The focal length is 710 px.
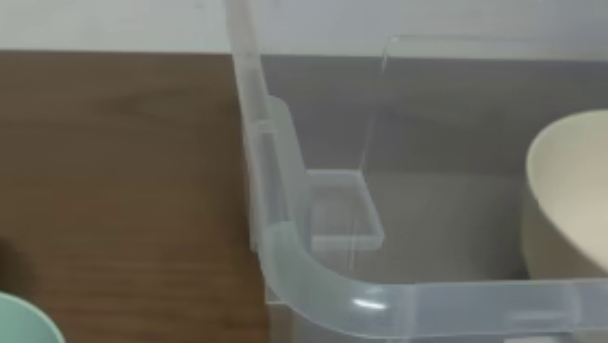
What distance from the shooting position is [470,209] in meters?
0.430

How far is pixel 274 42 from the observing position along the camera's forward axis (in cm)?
38.8

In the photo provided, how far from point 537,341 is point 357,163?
265 millimetres

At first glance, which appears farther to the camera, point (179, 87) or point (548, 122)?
point (179, 87)

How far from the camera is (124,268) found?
0.359 meters

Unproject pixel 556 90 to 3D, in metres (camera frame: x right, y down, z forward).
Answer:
(0.152, -0.049, 0.434)

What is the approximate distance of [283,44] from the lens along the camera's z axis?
390 millimetres

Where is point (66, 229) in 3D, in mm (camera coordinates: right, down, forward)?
(-130, 31, 379)

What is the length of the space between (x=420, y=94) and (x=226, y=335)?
18.5 cm

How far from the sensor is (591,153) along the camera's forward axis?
0.373 m

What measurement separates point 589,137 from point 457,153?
3.64 inches

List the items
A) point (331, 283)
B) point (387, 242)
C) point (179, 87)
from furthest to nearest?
point (179, 87) → point (387, 242) → point (331, 283)

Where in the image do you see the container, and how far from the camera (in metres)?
[478, 298], 0.176 metres

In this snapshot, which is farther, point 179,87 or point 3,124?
point 179,87

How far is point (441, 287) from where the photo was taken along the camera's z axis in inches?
6.92

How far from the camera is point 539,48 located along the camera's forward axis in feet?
1.371

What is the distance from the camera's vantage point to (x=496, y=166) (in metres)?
0.458

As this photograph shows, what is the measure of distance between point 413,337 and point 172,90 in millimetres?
401
